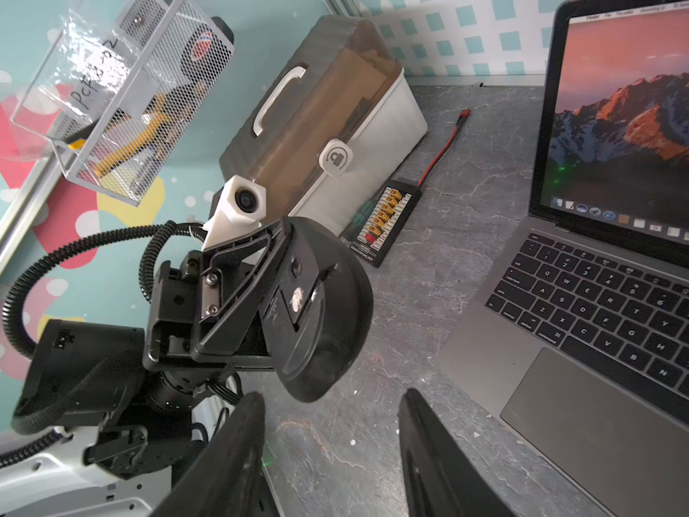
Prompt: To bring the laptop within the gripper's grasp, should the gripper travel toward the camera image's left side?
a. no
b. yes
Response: a.

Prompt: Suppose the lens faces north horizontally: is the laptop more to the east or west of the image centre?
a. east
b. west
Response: a.

